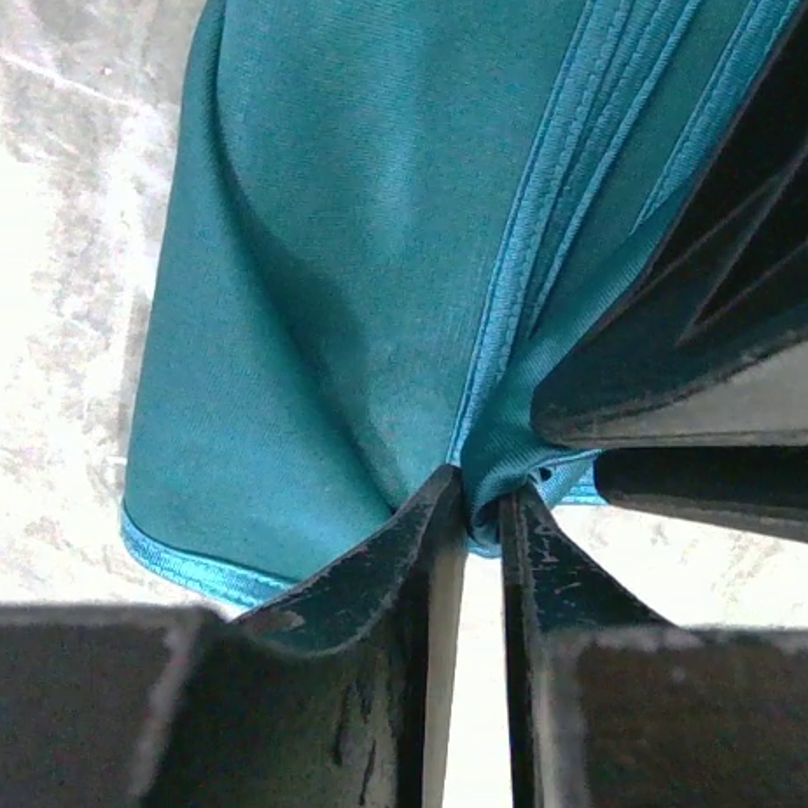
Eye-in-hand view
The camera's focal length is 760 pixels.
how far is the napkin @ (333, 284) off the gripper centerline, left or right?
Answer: 3.0 centimetres to the left
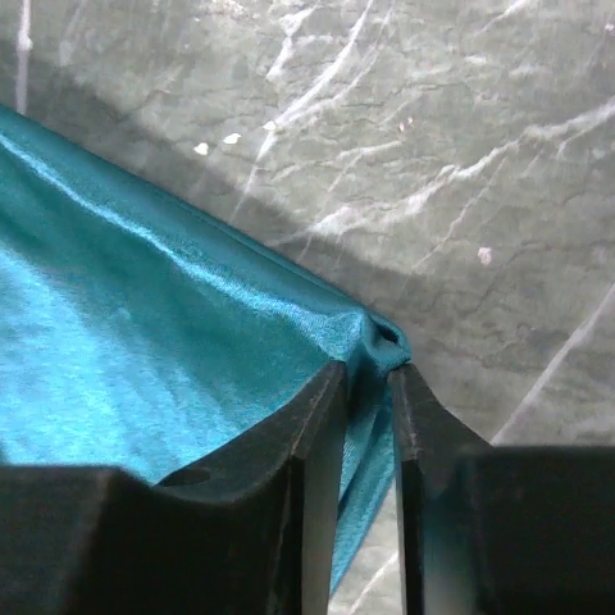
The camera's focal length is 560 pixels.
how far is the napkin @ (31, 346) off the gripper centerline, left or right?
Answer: 12.5 centimetres to the left
